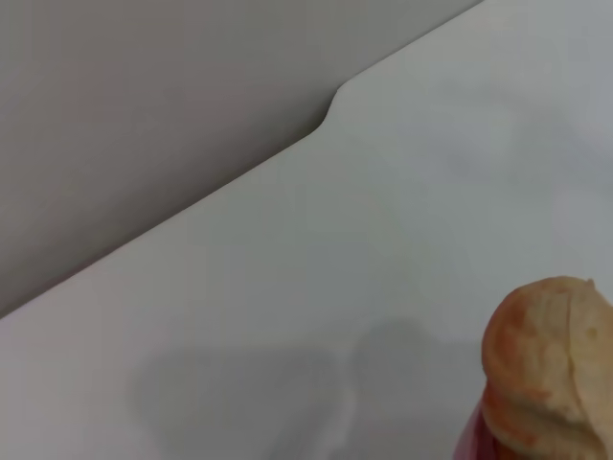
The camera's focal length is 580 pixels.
camera to pixel (x=289, y=162) distance pls
Answer in cm. Answer in JSON.
Answer: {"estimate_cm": 39.9}
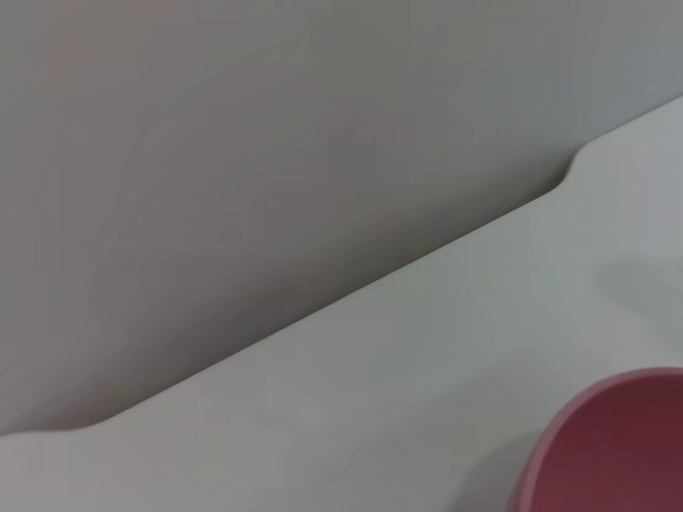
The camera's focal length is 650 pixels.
camera to pixel (x=559, y=156) distance pls
Answer in cm. Answer in JSON.
Answer: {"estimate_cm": 45.9}
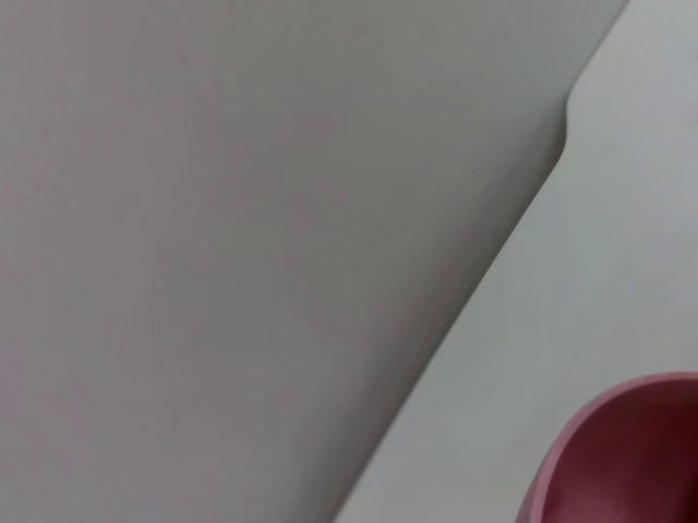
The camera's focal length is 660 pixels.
camera to pixel (x=137, y=149) distance pls
Answer in cm. Answer in JSON.
Answer: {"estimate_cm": 28.5}
